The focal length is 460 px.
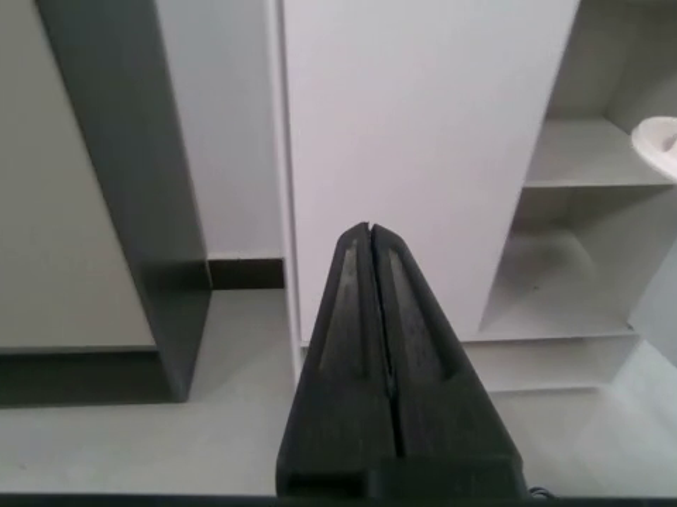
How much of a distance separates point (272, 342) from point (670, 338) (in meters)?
0.499

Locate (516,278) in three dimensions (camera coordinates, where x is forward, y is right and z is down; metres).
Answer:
(0.625, 0.242, 0.034)

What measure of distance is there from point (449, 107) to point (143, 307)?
1.175ft

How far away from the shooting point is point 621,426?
0.592 m

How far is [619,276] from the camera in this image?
0.580 meters

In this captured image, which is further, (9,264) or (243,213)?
(243,213)

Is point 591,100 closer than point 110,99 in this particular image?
No

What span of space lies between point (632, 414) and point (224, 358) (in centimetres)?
55.6

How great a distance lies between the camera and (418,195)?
0.417m

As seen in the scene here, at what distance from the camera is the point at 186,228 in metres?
0.630

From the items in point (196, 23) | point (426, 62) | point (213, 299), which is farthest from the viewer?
point (213, 299)

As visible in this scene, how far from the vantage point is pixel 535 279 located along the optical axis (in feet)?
2.044

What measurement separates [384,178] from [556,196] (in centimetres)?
42.3

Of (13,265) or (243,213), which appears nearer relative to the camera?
(13,265)

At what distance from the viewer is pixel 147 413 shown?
0.577m

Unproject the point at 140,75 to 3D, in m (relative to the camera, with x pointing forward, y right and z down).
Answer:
(0.474, -0.205, -0.185)

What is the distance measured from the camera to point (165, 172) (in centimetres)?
54.9

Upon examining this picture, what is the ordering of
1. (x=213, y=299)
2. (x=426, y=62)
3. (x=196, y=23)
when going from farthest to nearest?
(x=213, y=299) > (x=196, y=23) > (x=426, y=62)

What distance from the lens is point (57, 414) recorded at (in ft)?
1.872

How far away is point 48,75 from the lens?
0.331m

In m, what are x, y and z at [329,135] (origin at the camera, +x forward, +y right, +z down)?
(0.376, -0.008, -0.095)

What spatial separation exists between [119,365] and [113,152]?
1.002ft

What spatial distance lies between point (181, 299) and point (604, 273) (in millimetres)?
558
